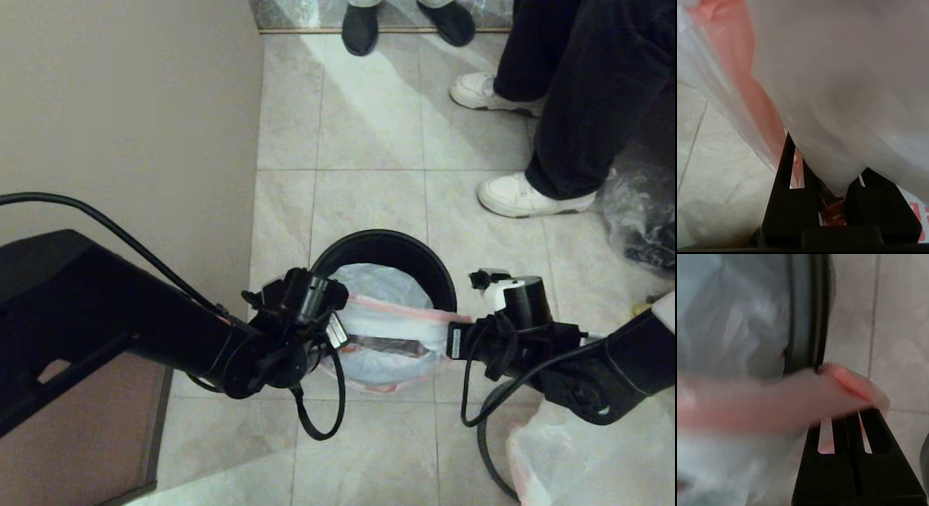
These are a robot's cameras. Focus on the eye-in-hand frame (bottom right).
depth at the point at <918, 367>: 32cm
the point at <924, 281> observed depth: 29cm
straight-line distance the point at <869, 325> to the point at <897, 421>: 15cm
